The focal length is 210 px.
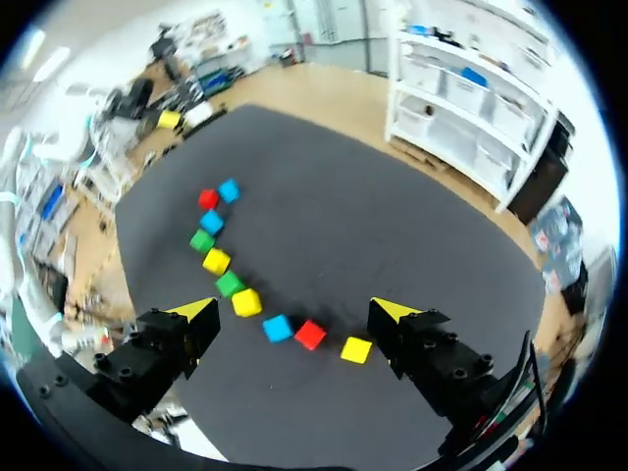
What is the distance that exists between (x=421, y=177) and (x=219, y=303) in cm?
47.8

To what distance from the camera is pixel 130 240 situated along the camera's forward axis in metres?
0.429

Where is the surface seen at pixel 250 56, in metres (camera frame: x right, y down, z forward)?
(-1.072, -3.650, 3.145)

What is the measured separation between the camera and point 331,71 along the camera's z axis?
8.868 feet

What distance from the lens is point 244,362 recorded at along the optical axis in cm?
26.1

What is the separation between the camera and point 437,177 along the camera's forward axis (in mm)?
1283

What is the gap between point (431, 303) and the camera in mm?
265

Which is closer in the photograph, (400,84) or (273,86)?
(400,84)

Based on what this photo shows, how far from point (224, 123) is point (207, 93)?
3.333 m

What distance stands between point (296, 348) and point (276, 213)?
0.810ft

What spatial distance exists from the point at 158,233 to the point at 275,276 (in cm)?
32.9

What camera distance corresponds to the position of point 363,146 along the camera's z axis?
47.0cm

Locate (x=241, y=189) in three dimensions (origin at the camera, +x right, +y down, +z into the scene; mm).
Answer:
(-134, -89, 449)

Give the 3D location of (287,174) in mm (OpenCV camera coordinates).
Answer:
(-32, -123, 452)

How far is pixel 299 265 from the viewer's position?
0.336m

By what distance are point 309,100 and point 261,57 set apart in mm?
2688

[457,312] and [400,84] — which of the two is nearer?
[457,312]

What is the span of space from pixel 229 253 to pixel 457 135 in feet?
6.137

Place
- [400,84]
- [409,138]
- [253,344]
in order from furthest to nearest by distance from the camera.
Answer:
[409,138] → [400,84] → [253,344]

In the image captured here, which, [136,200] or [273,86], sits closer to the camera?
[136,200]

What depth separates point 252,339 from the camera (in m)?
0.281

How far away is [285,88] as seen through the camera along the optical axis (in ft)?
7.992

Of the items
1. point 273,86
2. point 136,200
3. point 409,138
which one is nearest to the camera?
point 136,200
